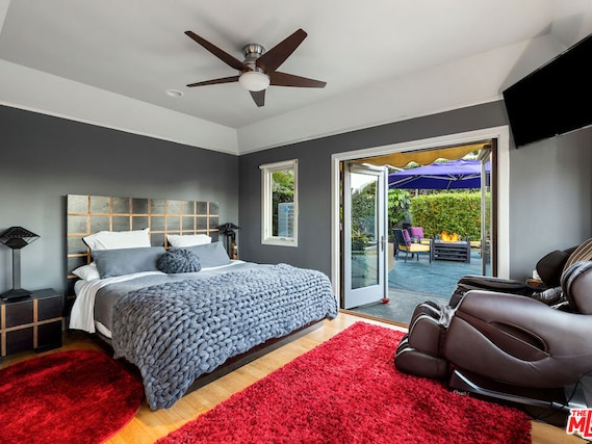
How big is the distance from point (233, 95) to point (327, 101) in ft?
3.93

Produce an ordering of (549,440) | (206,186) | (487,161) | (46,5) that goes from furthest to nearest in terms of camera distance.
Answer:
(206,186), (487,161), (46,5), (549,440)

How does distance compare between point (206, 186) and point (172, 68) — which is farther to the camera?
point (206, 186)

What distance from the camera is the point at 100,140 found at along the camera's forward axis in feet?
12.1

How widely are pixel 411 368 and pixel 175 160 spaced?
13.0 feet

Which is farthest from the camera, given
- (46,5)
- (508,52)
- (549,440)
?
(508,52)

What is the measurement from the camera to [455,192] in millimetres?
9768

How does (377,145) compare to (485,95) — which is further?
(377,145)

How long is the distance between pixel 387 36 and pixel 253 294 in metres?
2.45

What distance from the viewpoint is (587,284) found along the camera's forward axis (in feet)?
5.64

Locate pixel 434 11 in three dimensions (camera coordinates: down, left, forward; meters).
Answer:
(-1.57, -1.03, 2.33)

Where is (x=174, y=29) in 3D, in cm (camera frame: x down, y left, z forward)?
(-156, 99, 244)

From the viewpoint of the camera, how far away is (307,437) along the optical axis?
1711 millimetres

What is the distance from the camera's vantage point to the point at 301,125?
435 centimetres

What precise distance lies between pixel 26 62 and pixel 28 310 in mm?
2353

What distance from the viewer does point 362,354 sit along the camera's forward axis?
2781 millimetres

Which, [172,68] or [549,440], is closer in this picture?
[549,440]

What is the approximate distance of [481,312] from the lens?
200 cm

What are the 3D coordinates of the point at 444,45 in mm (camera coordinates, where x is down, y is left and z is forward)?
(-1570, -1313, 2771)

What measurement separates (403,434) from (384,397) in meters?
0.34

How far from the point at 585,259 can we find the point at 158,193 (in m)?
4.48

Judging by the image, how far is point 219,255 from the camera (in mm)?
4016

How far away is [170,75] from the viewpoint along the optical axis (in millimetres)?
3187
